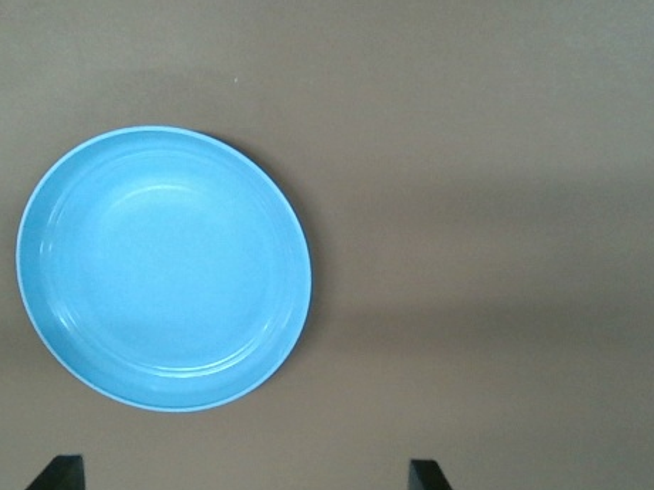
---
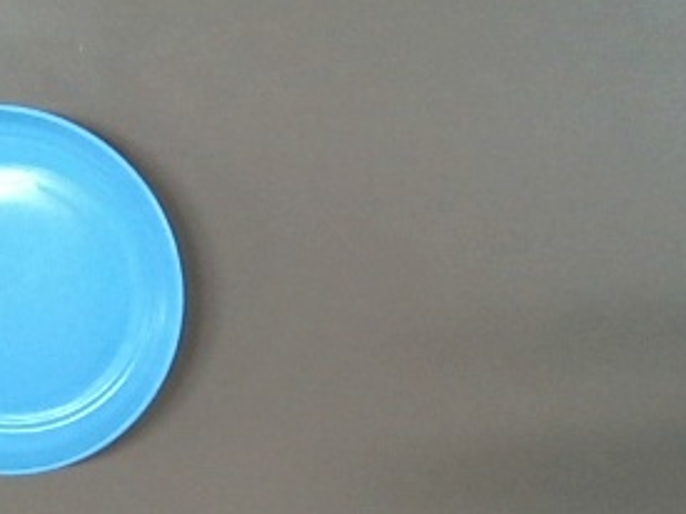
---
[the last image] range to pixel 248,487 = 535 millimetres
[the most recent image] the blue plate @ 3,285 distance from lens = 506 millimetres
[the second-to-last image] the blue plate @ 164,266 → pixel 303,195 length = 108 millimetres
